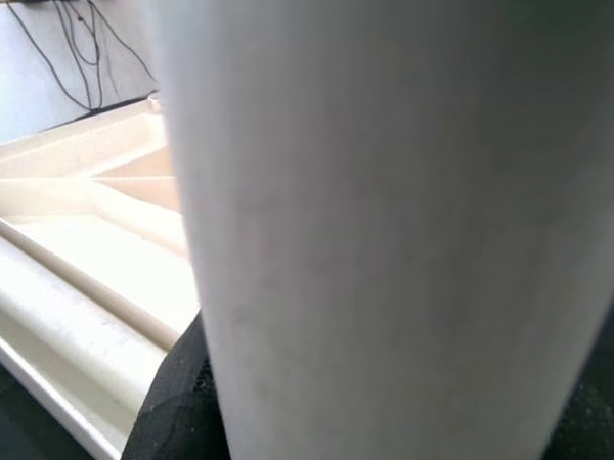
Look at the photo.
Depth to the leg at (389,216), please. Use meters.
about 0.045 m

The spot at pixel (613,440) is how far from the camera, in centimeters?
about 6.0 cm

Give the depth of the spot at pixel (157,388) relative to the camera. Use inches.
about 2.6 in

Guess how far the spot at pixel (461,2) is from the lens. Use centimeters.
about 3.6 cm

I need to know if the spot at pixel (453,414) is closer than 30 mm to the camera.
no

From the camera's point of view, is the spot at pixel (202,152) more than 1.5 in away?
yes

